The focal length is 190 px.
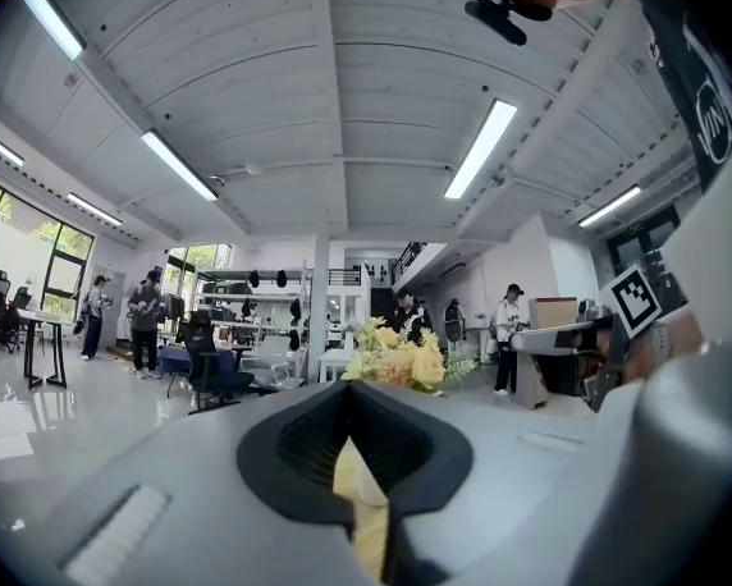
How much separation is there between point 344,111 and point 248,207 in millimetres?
2244

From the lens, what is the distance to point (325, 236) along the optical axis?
10.823 ft

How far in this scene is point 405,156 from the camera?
193.7 cm

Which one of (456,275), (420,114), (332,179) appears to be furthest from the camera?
(456,275)

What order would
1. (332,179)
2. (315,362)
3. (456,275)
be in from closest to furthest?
(332,179)
(315,362)
(456,275)

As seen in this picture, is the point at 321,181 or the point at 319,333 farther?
the point at 319,333

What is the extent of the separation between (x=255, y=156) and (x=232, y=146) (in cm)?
29.6

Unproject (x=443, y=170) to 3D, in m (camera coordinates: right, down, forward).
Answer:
(1.011, -1.542, 2.131)

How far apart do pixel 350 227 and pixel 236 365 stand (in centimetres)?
285.3

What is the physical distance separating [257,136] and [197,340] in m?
2.284

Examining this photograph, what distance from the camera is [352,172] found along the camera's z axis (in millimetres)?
2187

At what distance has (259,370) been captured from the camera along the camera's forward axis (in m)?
1.983

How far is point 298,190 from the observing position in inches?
95.82

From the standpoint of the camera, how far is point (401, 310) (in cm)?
205.5

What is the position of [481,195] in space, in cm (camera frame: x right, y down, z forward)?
(176.4, -144.9, 249.8)

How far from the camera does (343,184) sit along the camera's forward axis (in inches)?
84.49

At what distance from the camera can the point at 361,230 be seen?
3441 millimetres

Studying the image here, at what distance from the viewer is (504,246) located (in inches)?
143.80

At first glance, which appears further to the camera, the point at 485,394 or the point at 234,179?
the point at 485,394

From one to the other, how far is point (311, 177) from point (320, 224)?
3.795 ft

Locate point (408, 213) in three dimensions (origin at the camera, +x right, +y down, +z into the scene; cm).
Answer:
(74.6, -136.2, 312.0)

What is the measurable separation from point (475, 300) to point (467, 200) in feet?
9.682
